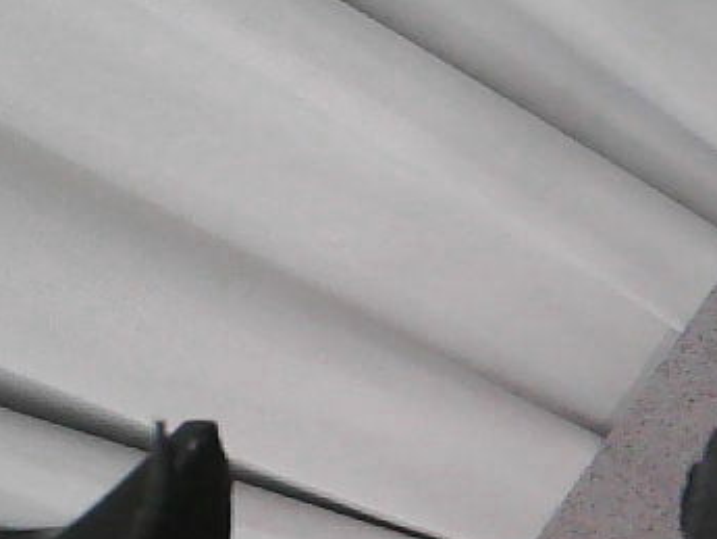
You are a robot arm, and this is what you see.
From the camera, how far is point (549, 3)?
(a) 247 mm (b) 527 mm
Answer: b
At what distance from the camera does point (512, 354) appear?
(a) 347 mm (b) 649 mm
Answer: b
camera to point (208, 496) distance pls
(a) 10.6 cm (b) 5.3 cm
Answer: a
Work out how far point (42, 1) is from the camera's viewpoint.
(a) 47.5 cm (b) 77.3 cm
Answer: a
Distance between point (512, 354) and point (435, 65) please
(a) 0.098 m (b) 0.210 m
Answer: b
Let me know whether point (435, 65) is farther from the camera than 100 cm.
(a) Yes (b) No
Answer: b
